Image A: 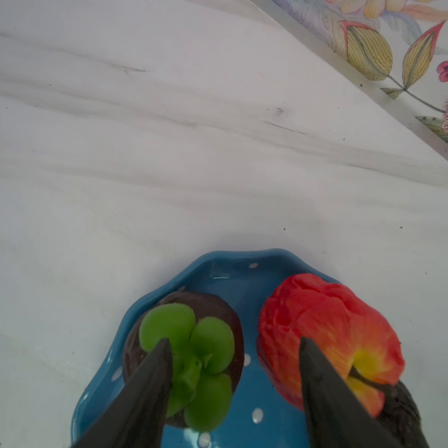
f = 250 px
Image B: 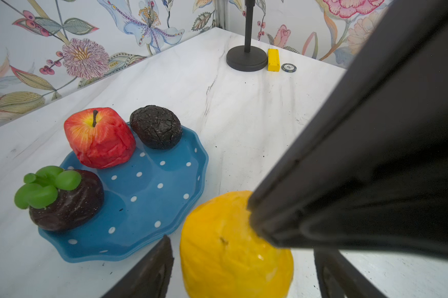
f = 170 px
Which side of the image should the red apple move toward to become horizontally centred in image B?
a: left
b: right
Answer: b: right
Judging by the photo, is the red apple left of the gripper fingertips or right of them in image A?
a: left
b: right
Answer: b: right
